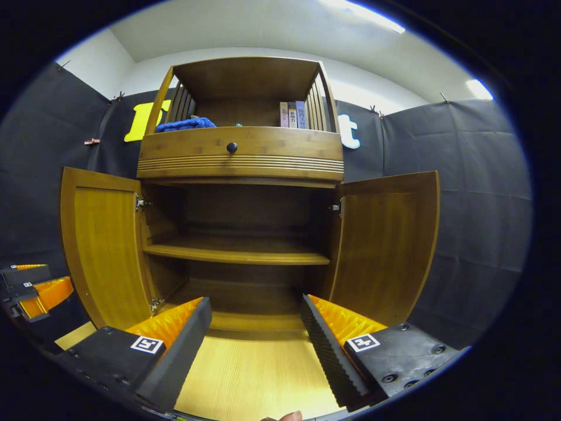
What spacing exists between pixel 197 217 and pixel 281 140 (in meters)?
0.568

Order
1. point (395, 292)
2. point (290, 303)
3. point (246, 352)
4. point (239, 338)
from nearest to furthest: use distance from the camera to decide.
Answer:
point (395, 292), point (246, 352), point (239, 338), point (290, 303)

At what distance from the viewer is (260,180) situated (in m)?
0.445

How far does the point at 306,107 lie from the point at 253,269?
86.3 centimetres

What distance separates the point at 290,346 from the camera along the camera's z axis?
18.89 inches

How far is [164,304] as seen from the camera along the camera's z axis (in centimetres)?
49.7

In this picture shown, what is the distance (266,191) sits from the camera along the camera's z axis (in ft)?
2.728

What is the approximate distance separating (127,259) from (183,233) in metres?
0.407

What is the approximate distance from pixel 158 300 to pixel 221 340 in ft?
0.886

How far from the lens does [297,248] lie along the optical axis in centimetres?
60.9

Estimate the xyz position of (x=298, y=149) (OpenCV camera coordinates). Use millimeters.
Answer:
(48, -171, 441)

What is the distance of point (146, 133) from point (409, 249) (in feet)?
2.244

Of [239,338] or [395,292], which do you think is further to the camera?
[239,338]

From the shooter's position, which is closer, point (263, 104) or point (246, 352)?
point (246, 352)

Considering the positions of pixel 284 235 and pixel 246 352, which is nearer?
pixel 246 352

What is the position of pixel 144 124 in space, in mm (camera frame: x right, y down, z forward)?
(-698, -535, 701)

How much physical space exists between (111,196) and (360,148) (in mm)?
1246

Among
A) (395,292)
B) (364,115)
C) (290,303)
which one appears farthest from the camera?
(364,115)

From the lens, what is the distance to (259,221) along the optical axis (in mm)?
831

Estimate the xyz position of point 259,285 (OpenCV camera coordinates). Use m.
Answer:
(-0.091, 0.412, 0.834)

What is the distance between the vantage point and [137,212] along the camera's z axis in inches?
15.04

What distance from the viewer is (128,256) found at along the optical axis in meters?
0.329

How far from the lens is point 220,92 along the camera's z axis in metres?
0.689
